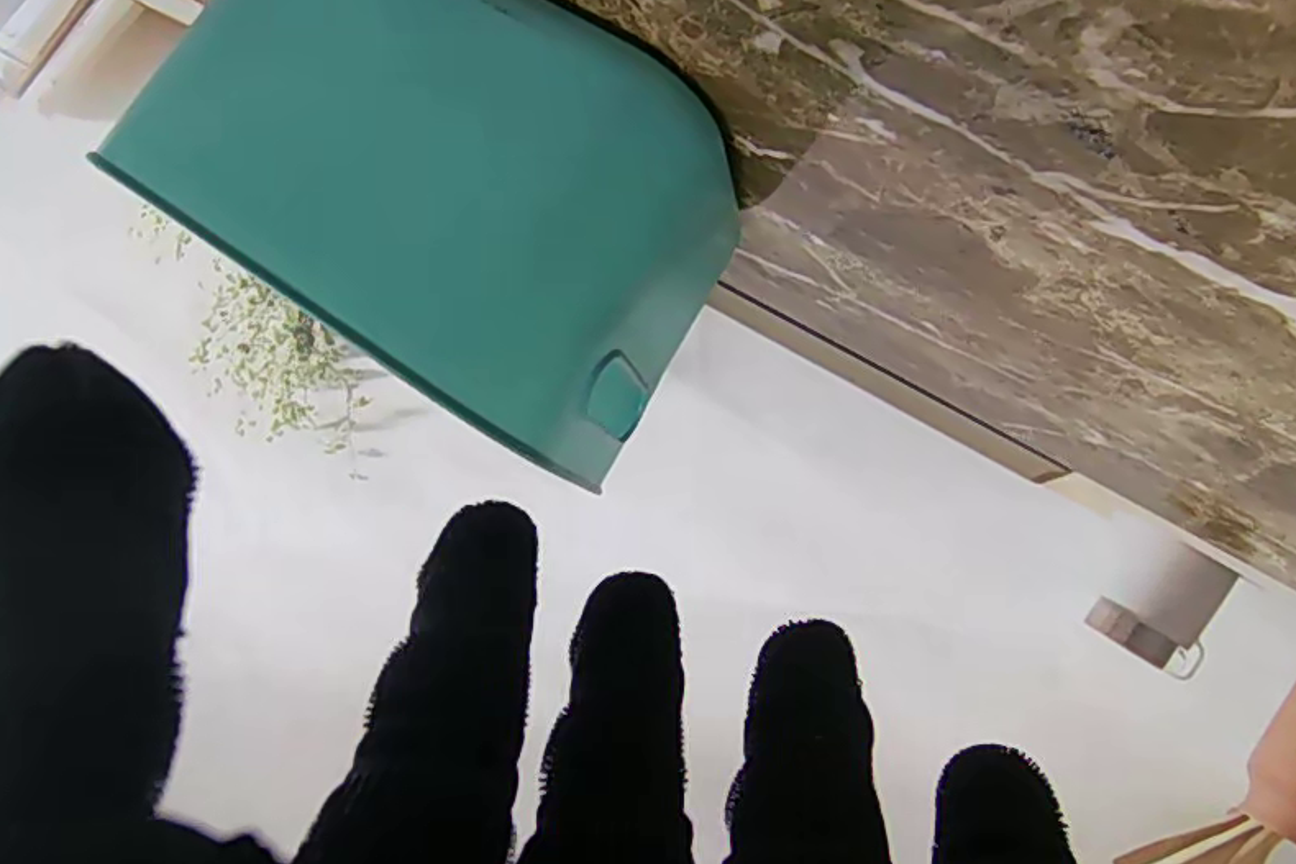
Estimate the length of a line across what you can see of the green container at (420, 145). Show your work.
Physical size ≈ 14.5 cm
Edge pixels: (338, 331), (556, 5)
Size in the image = √((556 - 338)² + (331 - 5)²) = 392 px
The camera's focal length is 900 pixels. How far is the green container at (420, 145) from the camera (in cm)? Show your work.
Distance from the camera = focal length · physical size / size in the image = 900 · 14.5 / 392 = 33.3 cm
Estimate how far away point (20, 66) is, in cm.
91.3
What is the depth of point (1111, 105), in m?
0.210
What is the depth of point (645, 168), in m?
0.322
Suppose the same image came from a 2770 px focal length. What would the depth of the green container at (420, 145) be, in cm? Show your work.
Distance from the camera = focal length · physical size / size in the image = 2770 · 14.5 / 392 = 102.5 cm
